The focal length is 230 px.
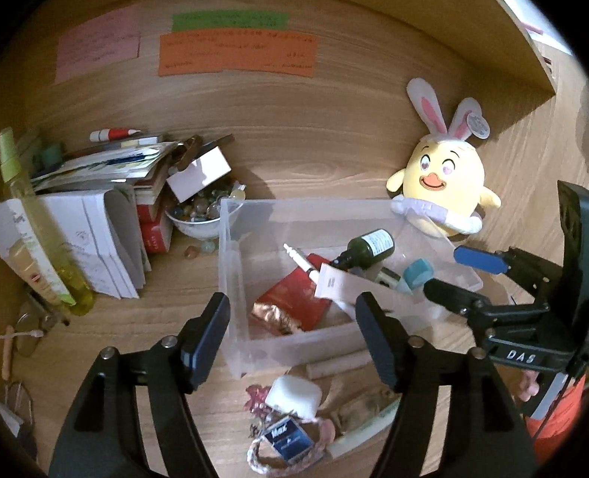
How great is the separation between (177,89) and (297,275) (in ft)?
0.925

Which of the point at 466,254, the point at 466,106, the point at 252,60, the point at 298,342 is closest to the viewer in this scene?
the point at 298,342

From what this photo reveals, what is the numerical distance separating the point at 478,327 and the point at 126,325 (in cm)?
30.2

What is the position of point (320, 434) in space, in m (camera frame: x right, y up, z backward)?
(0.021, -0.155, -0.132)

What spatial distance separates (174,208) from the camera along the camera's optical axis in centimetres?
24.5

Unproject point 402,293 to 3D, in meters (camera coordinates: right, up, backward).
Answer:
(0.119, -0.060, -0.228)

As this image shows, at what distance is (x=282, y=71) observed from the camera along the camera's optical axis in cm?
24.8

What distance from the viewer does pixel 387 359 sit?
70 mm

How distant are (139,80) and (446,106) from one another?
0.531 meters

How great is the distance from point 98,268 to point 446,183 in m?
0.470

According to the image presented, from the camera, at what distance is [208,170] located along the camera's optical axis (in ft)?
0.790

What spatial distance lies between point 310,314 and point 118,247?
0.620 feet

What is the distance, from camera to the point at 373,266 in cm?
27.5

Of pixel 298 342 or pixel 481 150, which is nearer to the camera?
pixel 298 342

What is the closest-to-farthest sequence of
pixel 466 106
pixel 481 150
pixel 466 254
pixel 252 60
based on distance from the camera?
pixel 466 254, pixel 252 60, pixel 466 106, pixel 481 150

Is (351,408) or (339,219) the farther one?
(339,219)

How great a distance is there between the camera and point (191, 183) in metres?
0.239

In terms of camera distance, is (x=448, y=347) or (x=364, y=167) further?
(x=364, y=167)

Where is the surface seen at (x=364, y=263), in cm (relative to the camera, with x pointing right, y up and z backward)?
(8.2, -2.9, -25.9)

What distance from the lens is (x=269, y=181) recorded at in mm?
353

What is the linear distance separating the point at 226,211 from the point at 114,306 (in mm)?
176

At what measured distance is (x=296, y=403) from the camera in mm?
131

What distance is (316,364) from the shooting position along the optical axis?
0.588ft
